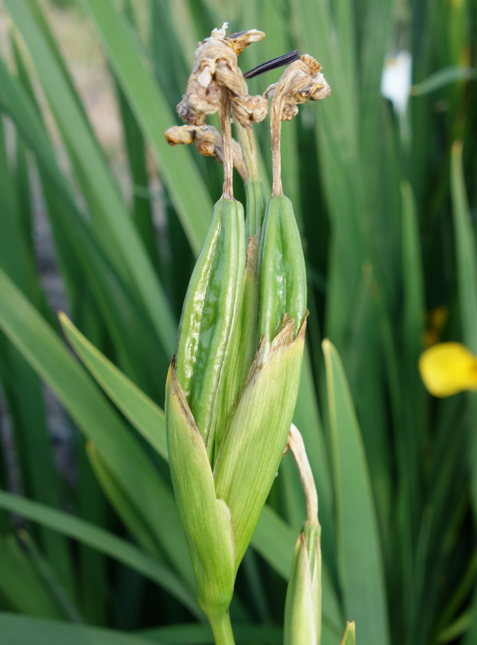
What's the straight distance from the green seed pod at pixel [210, 315] over to the green bract at pixel [199, 504]?
37mm

I'd like the real length of the green seed pod at pixel [210, 315], please.
49mm

